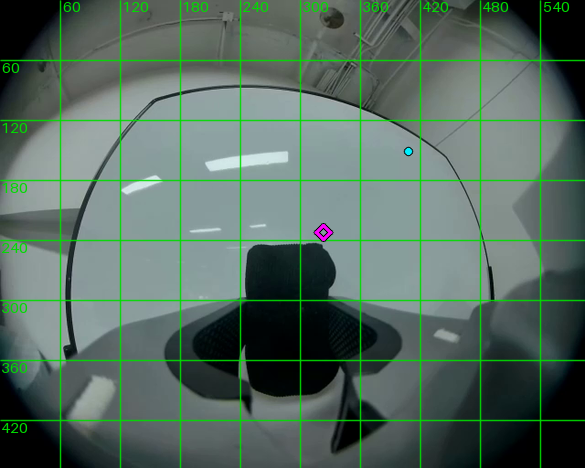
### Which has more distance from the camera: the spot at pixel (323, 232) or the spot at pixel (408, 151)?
The spot at pixel (408, 151)

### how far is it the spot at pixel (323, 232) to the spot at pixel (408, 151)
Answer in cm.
37.2 cm

